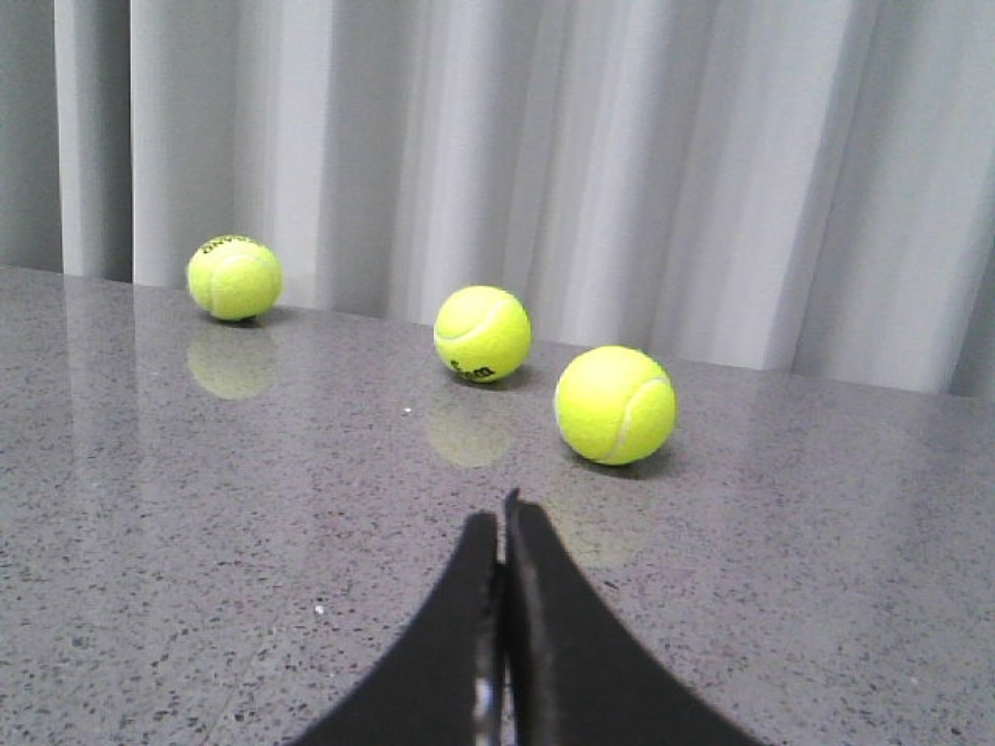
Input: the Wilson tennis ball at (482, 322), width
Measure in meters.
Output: 0.067
